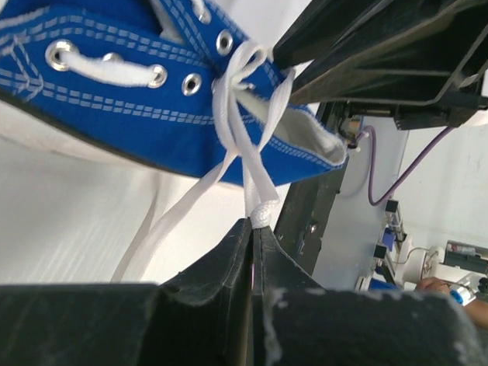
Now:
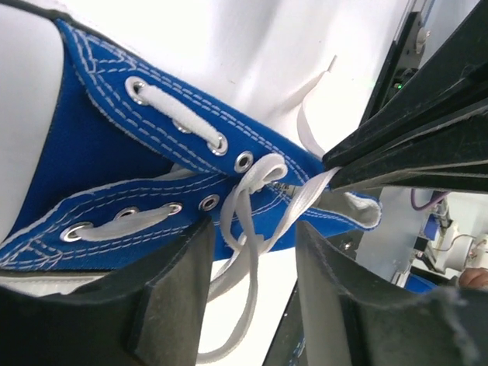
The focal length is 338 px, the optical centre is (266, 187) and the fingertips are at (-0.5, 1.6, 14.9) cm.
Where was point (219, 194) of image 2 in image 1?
[201, 76]
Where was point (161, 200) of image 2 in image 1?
[148, 58]
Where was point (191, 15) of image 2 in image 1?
out of view
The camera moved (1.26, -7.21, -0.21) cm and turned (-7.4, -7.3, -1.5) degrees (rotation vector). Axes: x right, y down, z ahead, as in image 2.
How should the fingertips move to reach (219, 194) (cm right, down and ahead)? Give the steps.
In image 1: (201, 76)
Lens distortion: small
With the camera's turn undone = (201, 76) rotated by (7.4, 7.3, 1.5) degrees = (246, 26)
Shift in y = 26 - 194 = -168 px
Pixels from centre = 26 - 187 = -161 px
Depth = (focal length * move down - pixels from centre * move ahead) / shift = (338 * (-7.21) - (-161) * (-0.21)) / (-168) = (-2436.98 - 33.81) / (-168) = -2470.79 / (-168) = 14.7 cm
Right of the camera = (x - centre x) * depth / focal length = (219 - 266) * 14.7 / 338 = -2.0 cm
Down from the camera = (y - centre y) * depth / focal length = (194 - 187) * 14.7 / 338 = 0.3 cm
From the fingertips = (right, down, depth) - fingertips = (-2.0, 0.3, 14.7) - (-0.5, 1.6, 14.9) = (-1.5, -1.3, -0.2) cm
Between the fingers? maybe
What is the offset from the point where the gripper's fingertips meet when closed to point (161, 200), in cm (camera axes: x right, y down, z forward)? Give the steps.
In image 1: (148, 58)
Lens distortion: small
With the camera's turn undone = (148, 58) rotated by (7.4, 7.3, 1.5) degrees = (193, 8)
Shift in y = 8 - 200 = -192 px
Pixels from centre = 8 - 187 = -179 px
Depth = (focal length * move down - pixels from centre * move ahead) / shift = (338 * (-7.21) - (-179) * (-0.21)) / (-192) = (-2436.98 - 37.59) / (-192) = -2474.57 / (-192) = 12.9 cm
Right of the camera = (x - centre x) * depth / focal length = (161 - 266) * 12.9 / 338 = -4.0 cm
Down from the camera = (y - centre y) * depth / focal length = (200 - 187) * 12.9 / 338 = 0.5 cm
From the fingertips = (right, down, depth) - fingertips = (-4.0, 0.5, 12.9) - (-0.5, 1.6, 14.9) = (-3.5, -1.1, -2.0) cm
Between the fingers? no
